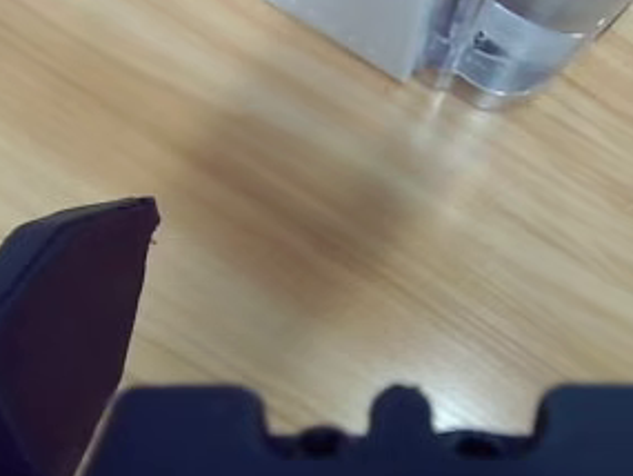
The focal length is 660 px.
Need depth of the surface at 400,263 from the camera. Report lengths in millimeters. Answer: About 339 mm
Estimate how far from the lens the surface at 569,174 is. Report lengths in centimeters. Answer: About 34.1 cm
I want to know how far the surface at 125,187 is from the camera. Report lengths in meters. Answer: About 0.350 m
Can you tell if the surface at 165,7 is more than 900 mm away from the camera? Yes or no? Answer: No
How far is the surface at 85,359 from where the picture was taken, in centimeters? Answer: About 10.4 cm
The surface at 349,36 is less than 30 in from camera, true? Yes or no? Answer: Yes
